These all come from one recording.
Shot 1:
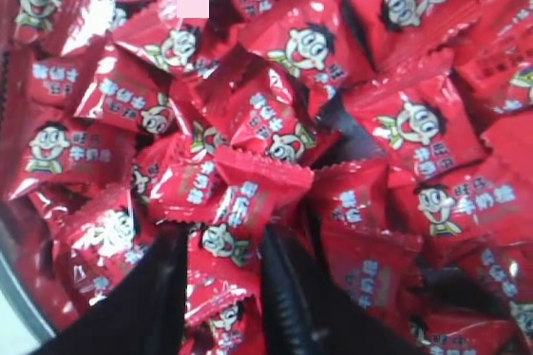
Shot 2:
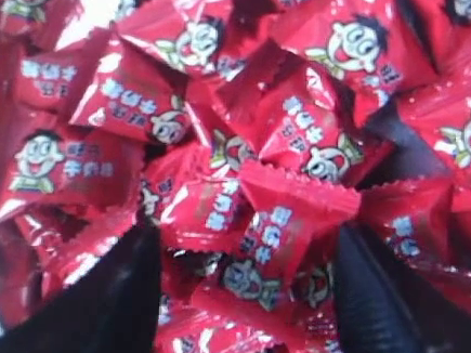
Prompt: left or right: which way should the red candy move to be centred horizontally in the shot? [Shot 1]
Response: left

